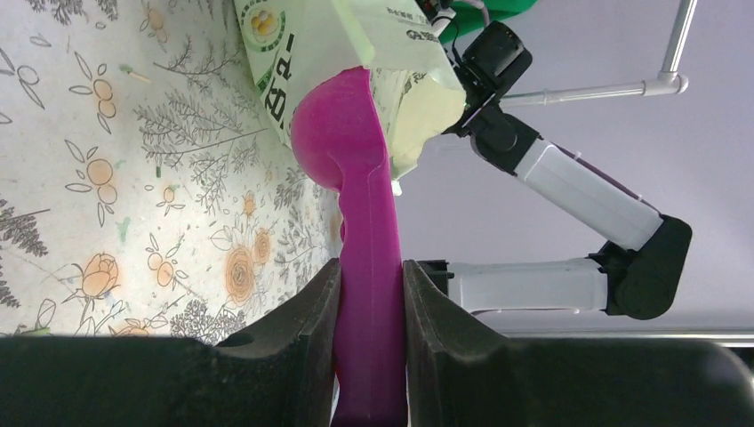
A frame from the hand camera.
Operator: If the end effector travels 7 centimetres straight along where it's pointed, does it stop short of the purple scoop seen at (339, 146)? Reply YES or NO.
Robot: NO
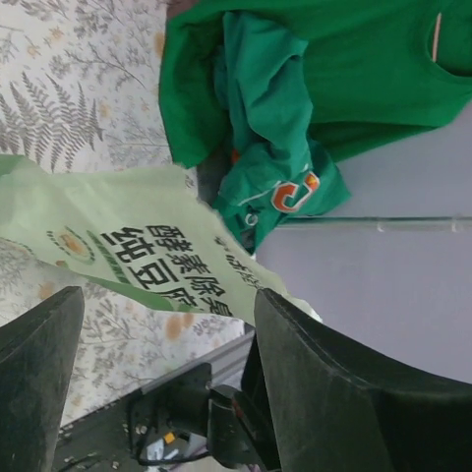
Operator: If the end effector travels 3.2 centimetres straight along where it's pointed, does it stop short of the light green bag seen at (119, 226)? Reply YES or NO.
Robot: YES
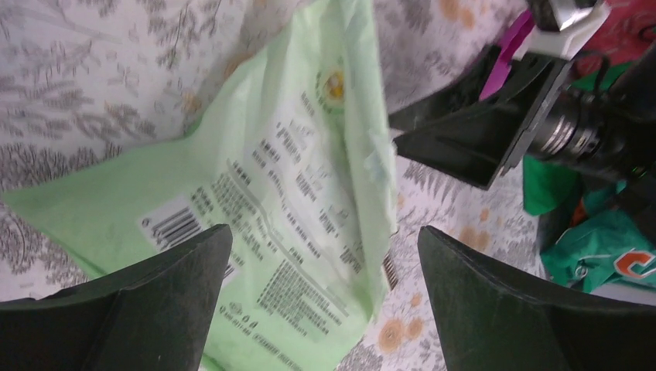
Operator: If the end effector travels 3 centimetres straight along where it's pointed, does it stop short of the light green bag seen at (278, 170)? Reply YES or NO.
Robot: YES
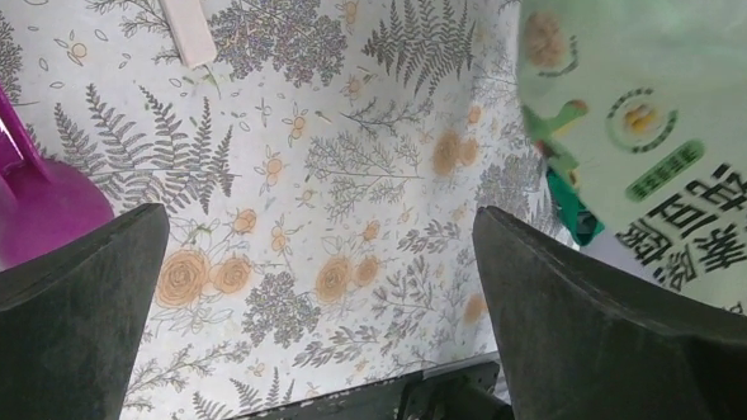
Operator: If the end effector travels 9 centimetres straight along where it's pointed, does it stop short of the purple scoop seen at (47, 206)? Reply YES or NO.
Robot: NO
